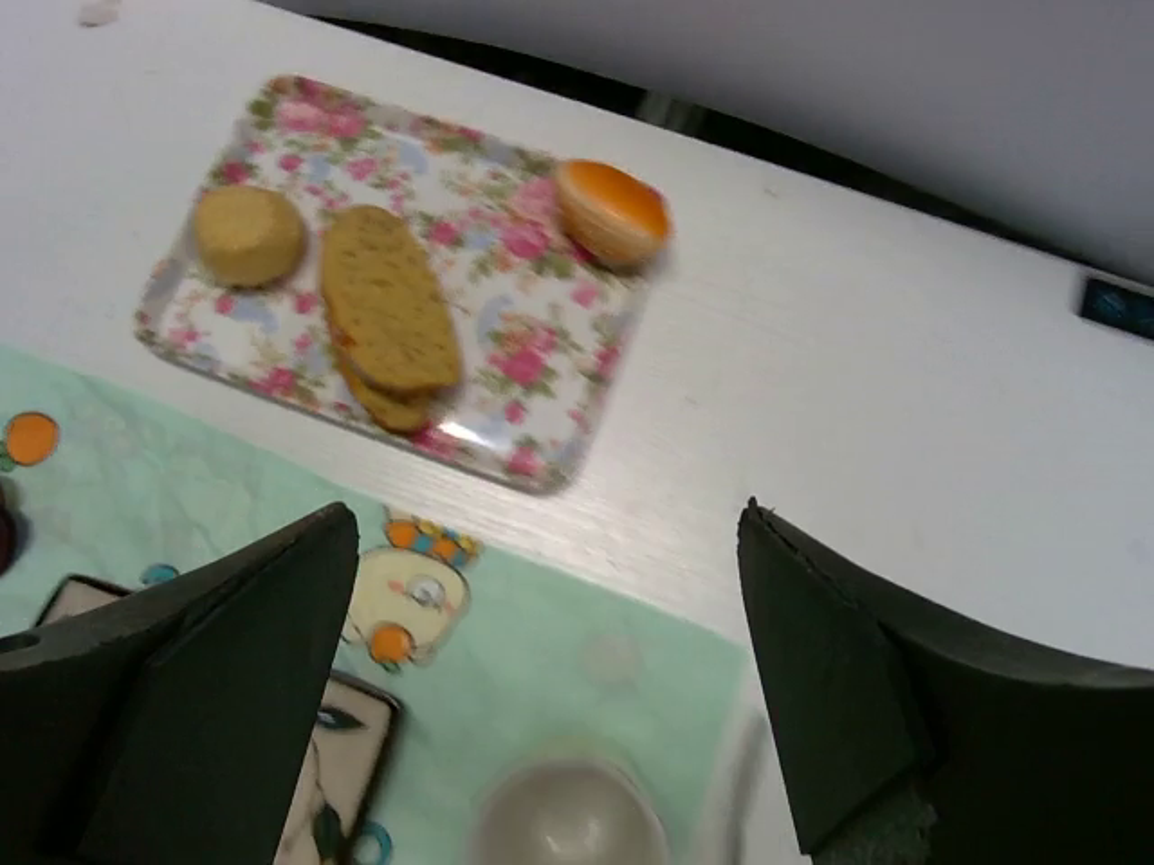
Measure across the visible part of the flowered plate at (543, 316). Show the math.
Real size ≈ 21.7 cm
Edge pixels: (346, 426), (455, 126)
Size in the image = √((455 − 346)² + (426 − 126)²) = 319 px
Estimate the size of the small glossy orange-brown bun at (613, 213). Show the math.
Real size ≈ 8.0 cm
Edge pixels: (557, 167), (657, 250)
Size in the image = √((657 − 557)² + (250 − 167)²) = 130 px
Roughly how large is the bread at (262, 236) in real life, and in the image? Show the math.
Real size ≈ 6.2 cm
Edge pixels: (195, 236), (303, 236)
Size in the image = 303 − 195 = 108 px
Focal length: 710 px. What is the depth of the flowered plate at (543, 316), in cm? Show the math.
Distance = focal length × real size ÷ size in the image = 710 × 21.7 ÷ 319 = 48.3 cm
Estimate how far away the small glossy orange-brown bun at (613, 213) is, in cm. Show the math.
Distance = focal length × real size ÷ size in the image = 710 × 8.0 ÷ 130 = 43.7 cm
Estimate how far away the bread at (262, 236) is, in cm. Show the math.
Distance = focal length × real size ÷ size in the image = 710 × 6.2 ÷ 108 = 40.8 cm
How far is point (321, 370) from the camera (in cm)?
44.1
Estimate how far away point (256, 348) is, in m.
0.445
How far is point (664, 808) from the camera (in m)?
0.379
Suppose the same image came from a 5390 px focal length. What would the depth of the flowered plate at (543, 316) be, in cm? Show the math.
Distance = focal length × real size ÷ size in the image = 5390 × 21.7 ÷ 319 = 366.7 cm
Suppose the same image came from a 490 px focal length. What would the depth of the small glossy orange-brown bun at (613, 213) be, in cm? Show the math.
Distance = focal length × real size ÷ size in the image = 490 × 8.0 ÷ 130 = 30.2 cm
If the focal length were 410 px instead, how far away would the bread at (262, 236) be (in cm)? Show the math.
Distance = focal length × real size ÷ size in the image = 410 × 6.2 ÷ 108 = 23.5 cm
